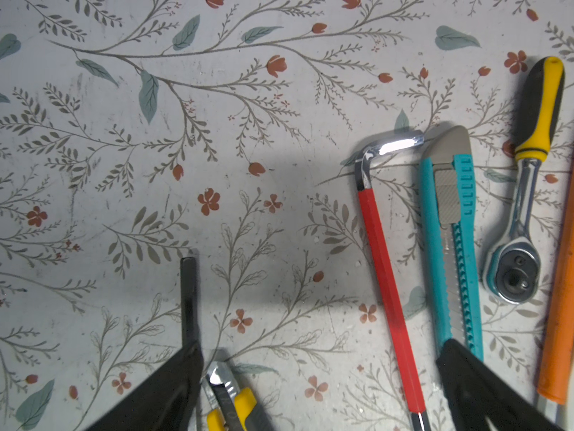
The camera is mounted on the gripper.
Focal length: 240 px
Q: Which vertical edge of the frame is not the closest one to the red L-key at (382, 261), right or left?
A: left
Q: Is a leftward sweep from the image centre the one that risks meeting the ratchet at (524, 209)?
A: no
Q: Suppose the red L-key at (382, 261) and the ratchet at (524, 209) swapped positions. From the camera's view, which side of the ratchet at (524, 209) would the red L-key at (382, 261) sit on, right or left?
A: right
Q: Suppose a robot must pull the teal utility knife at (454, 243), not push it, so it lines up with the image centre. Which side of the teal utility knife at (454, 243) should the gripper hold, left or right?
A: left
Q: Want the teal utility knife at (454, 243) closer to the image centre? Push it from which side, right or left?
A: right
